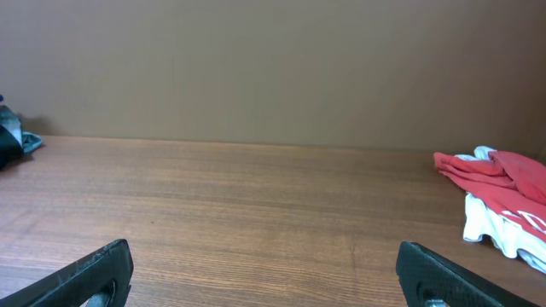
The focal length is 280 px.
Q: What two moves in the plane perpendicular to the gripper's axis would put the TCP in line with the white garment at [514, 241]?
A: Move 0.302 meters to the right and 0.171 meters down.
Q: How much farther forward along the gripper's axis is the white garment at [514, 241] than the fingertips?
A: The white garment at [514, 241] is 0.194 meters ahead.
